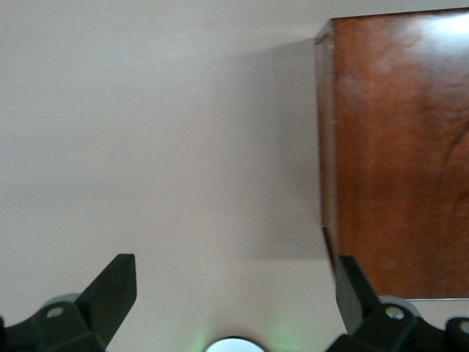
The fingertips would draw even with the box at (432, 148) after a forward move of nine inches.
The planar move that aligns the end effector with the box is eight inches right and one inch up.
